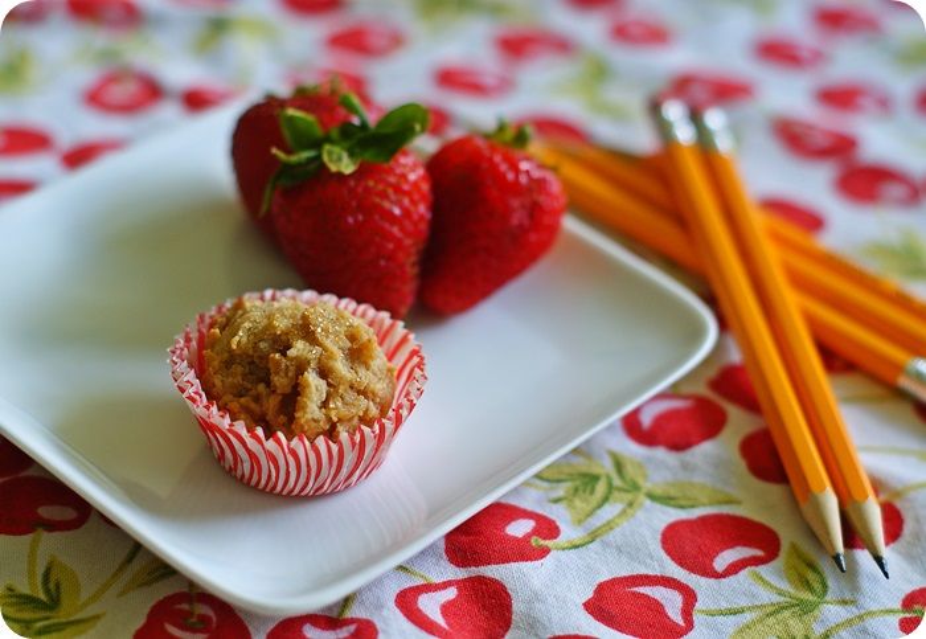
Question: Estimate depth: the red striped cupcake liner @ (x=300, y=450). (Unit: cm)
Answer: 36.6

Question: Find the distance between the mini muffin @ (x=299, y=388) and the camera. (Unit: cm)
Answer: 36.9

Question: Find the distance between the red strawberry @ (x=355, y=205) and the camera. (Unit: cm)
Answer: 40.6

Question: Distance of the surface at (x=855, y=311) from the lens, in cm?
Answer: 44.6

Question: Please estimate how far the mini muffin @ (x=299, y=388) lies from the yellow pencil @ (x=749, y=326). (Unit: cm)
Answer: 11.8

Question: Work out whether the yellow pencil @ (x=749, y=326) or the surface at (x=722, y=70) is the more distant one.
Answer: surface at (x=722, y=70)

